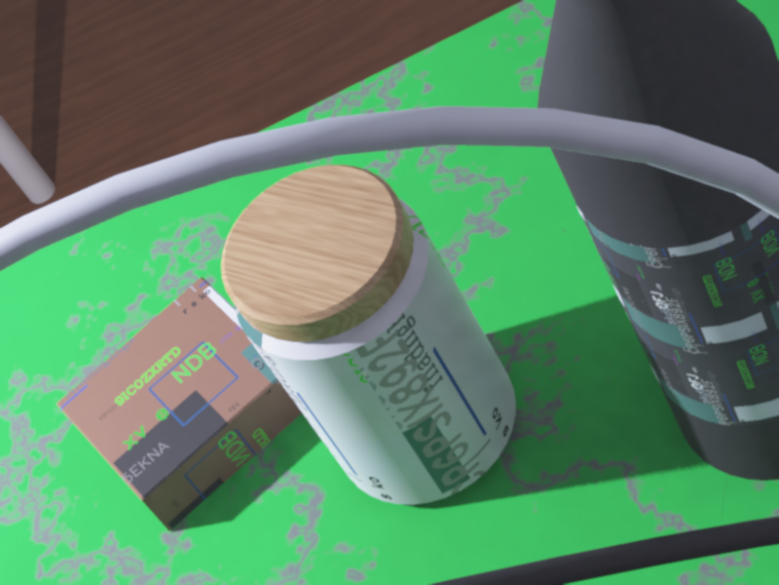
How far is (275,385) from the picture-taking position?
84.3 cm

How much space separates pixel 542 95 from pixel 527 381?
20.8 centimetres

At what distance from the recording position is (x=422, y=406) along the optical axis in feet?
2.504

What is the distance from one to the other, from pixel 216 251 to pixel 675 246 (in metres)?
0.323

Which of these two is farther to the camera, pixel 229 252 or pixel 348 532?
pixel 348 532

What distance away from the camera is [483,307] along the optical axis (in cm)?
86.2

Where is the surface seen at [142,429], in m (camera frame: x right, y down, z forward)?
(-0.101, 0.056, 0.852)

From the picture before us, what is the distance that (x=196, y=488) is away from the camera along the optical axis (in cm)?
84.8

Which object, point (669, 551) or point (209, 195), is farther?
point (209, 195)

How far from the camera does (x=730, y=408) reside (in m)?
0.732

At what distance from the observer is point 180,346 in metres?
0.870

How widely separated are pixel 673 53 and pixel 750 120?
0.117 feet

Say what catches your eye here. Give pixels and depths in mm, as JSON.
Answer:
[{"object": "box", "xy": [181, 404], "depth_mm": 852}]

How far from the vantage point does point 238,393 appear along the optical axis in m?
0.845

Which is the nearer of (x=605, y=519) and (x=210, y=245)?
(x=605, y=519)

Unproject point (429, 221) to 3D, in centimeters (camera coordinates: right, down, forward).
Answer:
(1.7, -3.0, 89.8)

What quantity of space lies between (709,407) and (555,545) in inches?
3.53

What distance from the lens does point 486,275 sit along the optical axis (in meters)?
0.871
